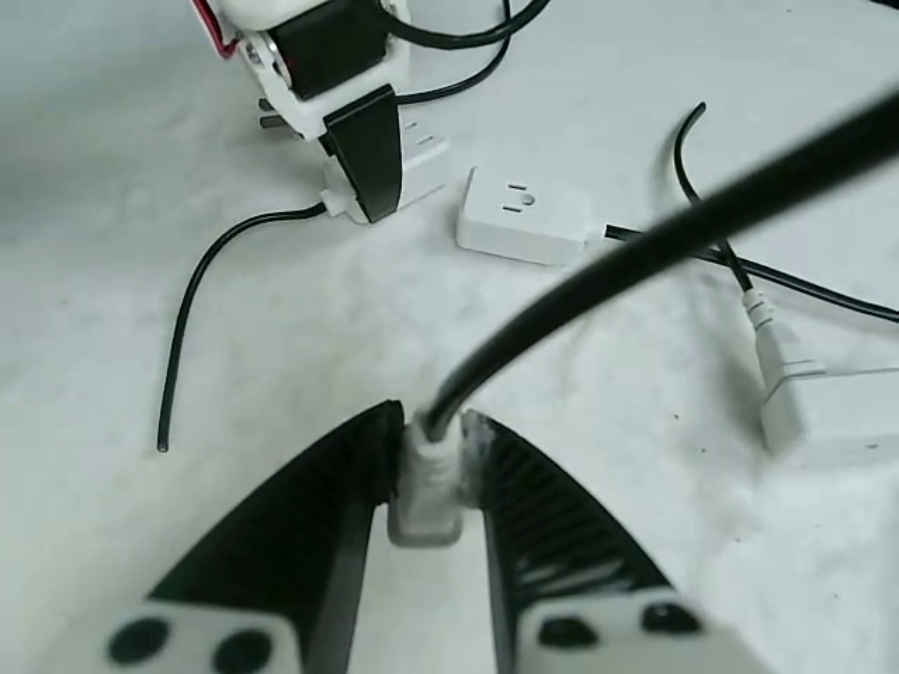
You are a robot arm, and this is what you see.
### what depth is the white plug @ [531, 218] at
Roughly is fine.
10 inches.

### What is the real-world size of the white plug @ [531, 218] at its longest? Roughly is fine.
2 inches.

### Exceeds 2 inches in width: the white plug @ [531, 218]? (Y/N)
N.

